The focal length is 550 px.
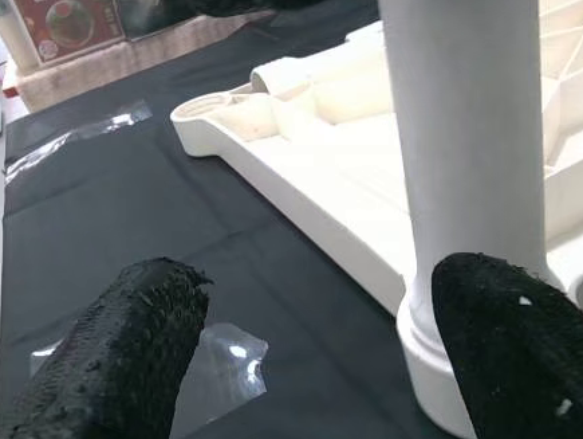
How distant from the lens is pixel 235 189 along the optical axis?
39.1 cm

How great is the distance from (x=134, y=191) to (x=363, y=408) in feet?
0.964

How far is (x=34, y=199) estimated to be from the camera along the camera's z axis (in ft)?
1.589

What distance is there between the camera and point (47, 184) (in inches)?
19.93

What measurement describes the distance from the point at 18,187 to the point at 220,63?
0.298 meters

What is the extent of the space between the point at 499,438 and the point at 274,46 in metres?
0.666

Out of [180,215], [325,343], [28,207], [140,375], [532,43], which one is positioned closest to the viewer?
[140,375]

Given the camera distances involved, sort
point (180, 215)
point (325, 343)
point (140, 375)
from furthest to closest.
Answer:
point (180, 215) → point (325, 343) → point (140, 375)

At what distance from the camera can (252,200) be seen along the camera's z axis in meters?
0.372

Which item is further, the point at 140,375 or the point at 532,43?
the point at 532,43

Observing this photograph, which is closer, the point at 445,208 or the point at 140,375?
the point at 140,375

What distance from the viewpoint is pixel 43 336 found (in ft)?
1.007

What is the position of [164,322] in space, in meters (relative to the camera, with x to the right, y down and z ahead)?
(-0.019, 0.015, 0.080)

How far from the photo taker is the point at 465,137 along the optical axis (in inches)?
5.28

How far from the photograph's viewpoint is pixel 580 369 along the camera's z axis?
6.4cm

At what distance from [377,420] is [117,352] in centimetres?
15.8

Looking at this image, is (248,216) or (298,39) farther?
(298,39)

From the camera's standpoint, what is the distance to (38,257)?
391 millimetres

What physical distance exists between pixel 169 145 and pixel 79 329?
446 mm

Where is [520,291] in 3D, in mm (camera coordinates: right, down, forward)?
(33, 10, 79)

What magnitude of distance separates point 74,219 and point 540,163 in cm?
37.0

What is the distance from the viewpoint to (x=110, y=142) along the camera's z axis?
554 millimetres

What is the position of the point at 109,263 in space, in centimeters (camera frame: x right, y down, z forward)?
(-12.1, 2.9, 35.4)
